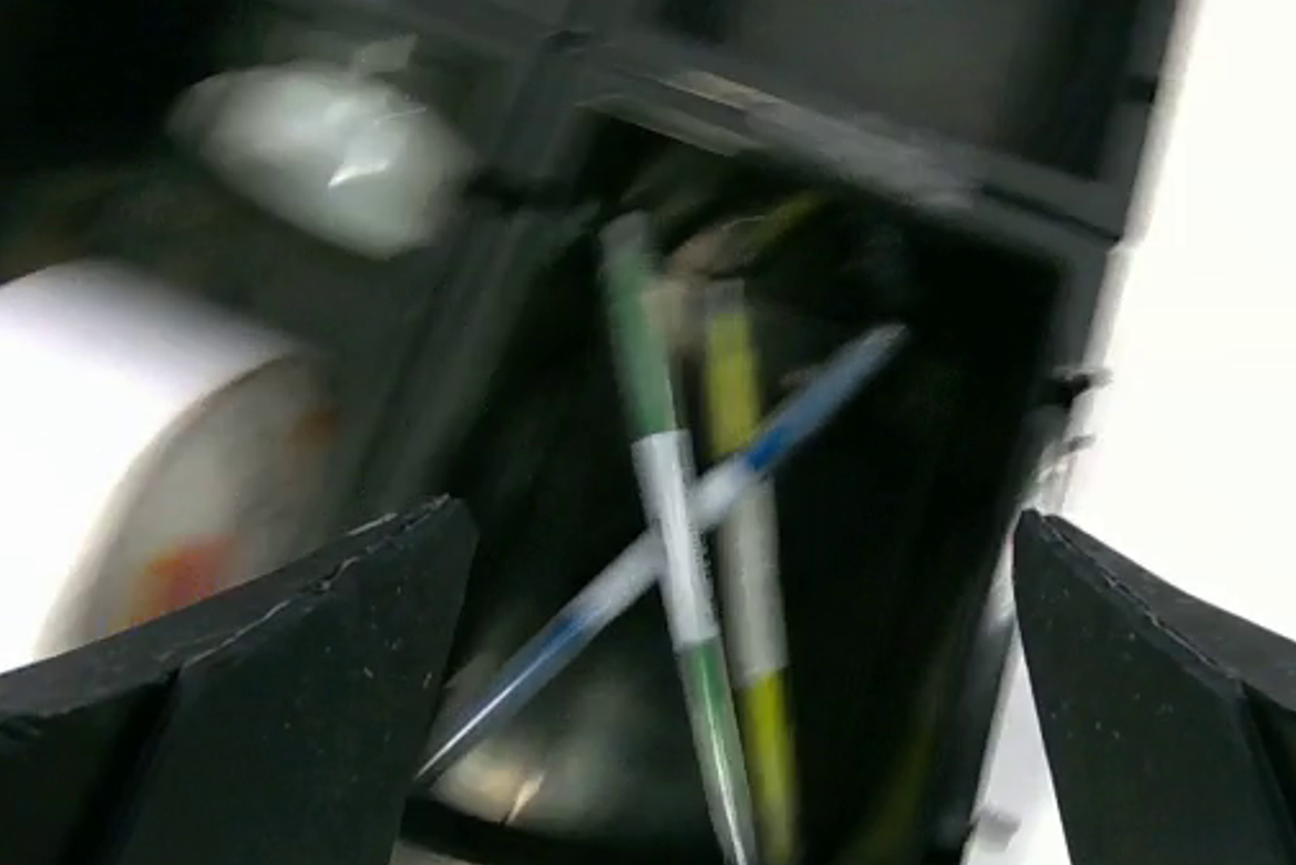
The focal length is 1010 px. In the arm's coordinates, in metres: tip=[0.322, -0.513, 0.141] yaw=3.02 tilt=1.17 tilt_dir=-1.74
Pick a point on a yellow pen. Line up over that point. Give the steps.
Yellow pen: at (750, 553)
Going straight down, the gripper lands at: (707, 603)
Error right in the picture ≈ 0.010 m
Error up in the picture ≈ 0.013 m
Picture right, in the arm's axes = (cos(yaw), sin(yaw)) = (cos(3.02), sin(3.02)) = (-0.993, 0.121)
Picture up, in the arm's axes = (-sin(yaw), cos(yaw)) = (-0.121, -0.993)
Move = error right × picture right + error up × picture up = 0.010 × (-0.993, 0.121) + 0.013 × (-0.121, -0.993) = (-0.012, -0.012) m
New position = tip + move = (0.322, -0.513) + (-0.012, -0.012) = (0.310, -0.525) m
Length of the move = √((-0.012)² + (-0.012)²) = 0.017 m
Already lined up (within 0.02 m)? 0.017 < 0.02, so yes
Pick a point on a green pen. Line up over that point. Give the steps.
Green pen: at (663, 460)
Going straight down, the gripper lands at: (707, 603)
Error right in the picture ≈ -0.012 m
Error up in the picture ≈ 0.034 m
Picture right, in the arm's axes = (cos(yaw), sin(yaw)) = (cos(3.02), sin(3.02)) = (-0.993, 0.121)
Picture up, in the arm's axes = (-sin(yaw), cos(yaw)) = (-0.121, -0.993)
Move = error right × picture right + error up × picture up = -0.012 × (-0.993, 0.121) + 0.034 × (-0.121, -0.993) = (0.008, -0.035) m
New position = tip + move = (0.322, -0.513) + (0.008, -0.035) = (0.330, -0.548) m
Length of the move = √(0.008² + (-0.035)²) = 0.036 m
Already lined up (within 0.02 m)? 0.036 ≥ 0.02, so no
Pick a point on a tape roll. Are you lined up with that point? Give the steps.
Tape roll: at (139, 435)
Going straight down, the gripper lands at: (707, 603)
Error right in the picture ≈ -0.100 m
Error up in the picture ≈ 0.019 m
Picture right, in the arm's axes = (cos(yaw), sin(yaw)) = (cos(3.02), sin(3.02)) = (-0.993, 0.121)
Picture up, in the arm's axes = (-sin(yaw), cos(yaw)) = (-0.121, -0.993)
Move = error right × picture right + error up × picture up = -0.100 × (-0.993, 0.121) + 0.019 × (-0.121, -0.993) = (0.097, -0.031) m
New position = tip + move = (0.322, -0.513) + (0.097, -0.031) = (0.419, -0.544) m
Length of the move = √(0.097² + (-0.031)²) = 0.102 m
Lined up (within 0.02 m)? 0.102 ≥ 0.02, so no
